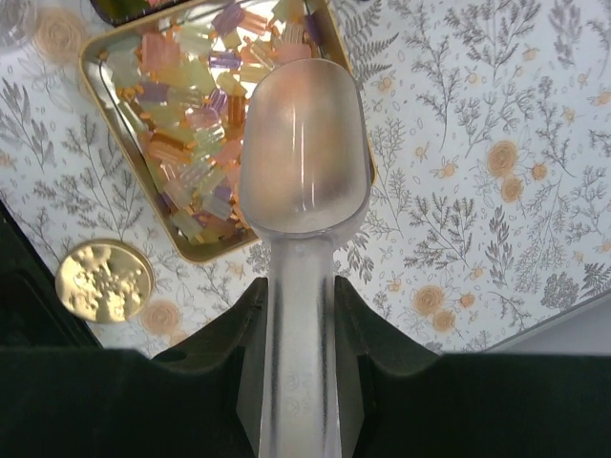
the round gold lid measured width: 0.081 metres
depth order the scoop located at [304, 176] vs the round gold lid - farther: the round gold lid
